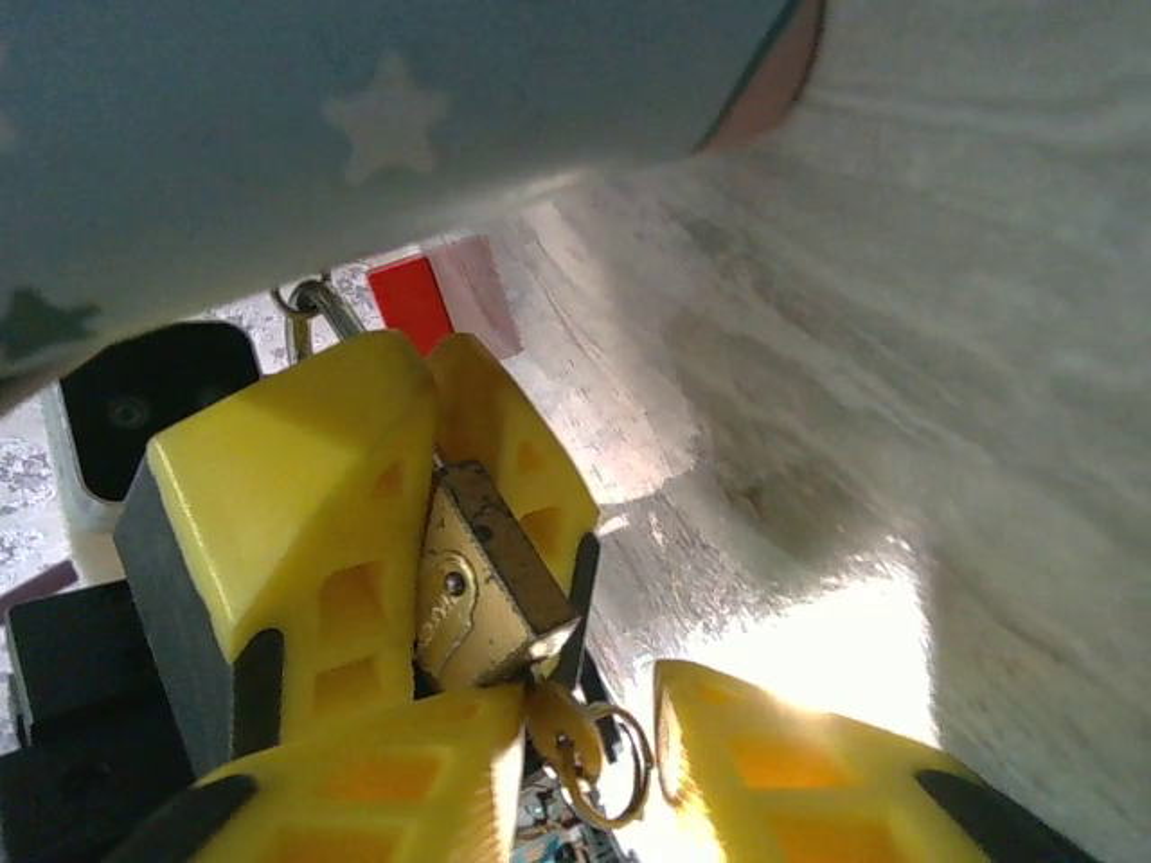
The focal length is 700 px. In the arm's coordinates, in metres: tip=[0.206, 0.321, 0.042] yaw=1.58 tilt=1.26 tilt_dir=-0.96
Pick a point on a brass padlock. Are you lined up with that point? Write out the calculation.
Brass padlock: pixel (477, 603)
Spot straight below the gripper: (761, 623)
Error right in the picture ≈ -0.013 m
Error up in the picture ≈ 0.012 m
Picture right, in the arm's axes = (cos(yaw), sin(yaw)) = (cos(1.58), sin(1.58)) = (-0.009, 1.000)
Picture up, in the arm's axes = (-sin(yaw), cos(yaw)) = (-1.000, -0.009)
Move = error right * picture right + error up * picture up = -0.013 * (-0.009, 1.000) + 0.012 * (-1.000, -0.009) = (-0.012, -0.013) m
Target = tip + move = (0.206, 0.321) + (-0.012, -0.013) = (0.194, 0.308) m
Length of the move = sqrt((-0.012)^2 + (-0.013)^2) = 0.018 m
Lined up (within 0.02 m)? 0.018 < 0.02, so yes
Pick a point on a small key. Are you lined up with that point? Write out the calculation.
Small key: pixel (576, 747)
Spot straight below the gripper: (761, 623)
Error right in the picture ≈ 0.005 m (measured parallel to the ground, though from here the point appears left of the landing spot)
Error up in the picture ≈ -0.004 m
Picture right, in the arm's axes = (cos(yaw), sin(yaw)) = (cos(1.58), sin(1.58)) = (-0.009, 1.000)
Picture up, in the arm's axes = (-sin(yaw), cos(yaw)) = (-1.000, -0.009)
Move = error right * picture right + error up * picture up = 0.005 * (-0.009, 1.000) + (-0.004) * (-1.000, -0.009) = (0.004, 0.005) m
Target = tip + move = (0.206, 0.321) + (0.004, 0.005) = (0.210, 0.326) m
Length of the move = sqrt(0.004^2 + 0.005^2) = 0.006 m
Lined up (within 0.02 m)? 0.006 < 0.02, so yes
